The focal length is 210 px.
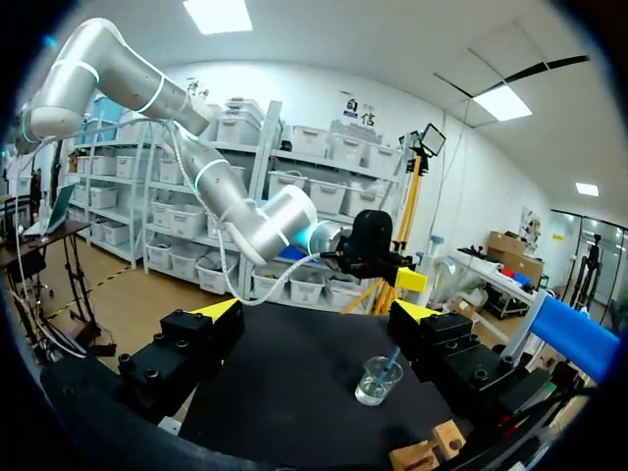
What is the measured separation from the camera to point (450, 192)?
89.94 inches

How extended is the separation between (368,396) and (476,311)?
290.3 cm

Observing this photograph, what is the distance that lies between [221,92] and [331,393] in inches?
107.55

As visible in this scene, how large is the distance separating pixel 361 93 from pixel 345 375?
254.2 cm

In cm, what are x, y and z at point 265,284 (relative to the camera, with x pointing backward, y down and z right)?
(-169.0, 47.0, -45.1)

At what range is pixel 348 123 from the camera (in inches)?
80.79

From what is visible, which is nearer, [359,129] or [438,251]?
[438,251]

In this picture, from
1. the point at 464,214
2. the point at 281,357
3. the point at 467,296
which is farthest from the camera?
the point at 464,214

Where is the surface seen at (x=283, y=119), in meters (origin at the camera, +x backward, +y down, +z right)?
(-1.985, -1.180, -0.377)

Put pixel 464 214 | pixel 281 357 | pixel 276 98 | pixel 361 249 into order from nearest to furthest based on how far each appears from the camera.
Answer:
pixel 361 249 < pixel 281 357 < pixel 276 98 < pixel 464 214

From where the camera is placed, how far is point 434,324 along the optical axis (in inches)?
2.50

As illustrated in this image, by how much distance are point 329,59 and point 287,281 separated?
2397mm

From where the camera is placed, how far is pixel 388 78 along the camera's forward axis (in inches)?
72.63

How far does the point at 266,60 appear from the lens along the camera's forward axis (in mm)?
1826

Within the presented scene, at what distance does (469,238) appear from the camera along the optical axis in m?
2.421

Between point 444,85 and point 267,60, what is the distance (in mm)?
2095

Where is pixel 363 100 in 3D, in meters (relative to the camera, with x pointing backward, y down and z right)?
(-2.018, -1.480, 0.522)

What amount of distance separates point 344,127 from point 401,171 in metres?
0.863

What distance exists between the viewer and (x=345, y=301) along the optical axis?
1815mm

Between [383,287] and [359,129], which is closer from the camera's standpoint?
[383,287]

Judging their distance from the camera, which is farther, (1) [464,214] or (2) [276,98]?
(1) [464,214]

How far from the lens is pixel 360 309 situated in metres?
1.871

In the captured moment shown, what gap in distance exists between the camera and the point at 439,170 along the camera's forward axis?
2.221m
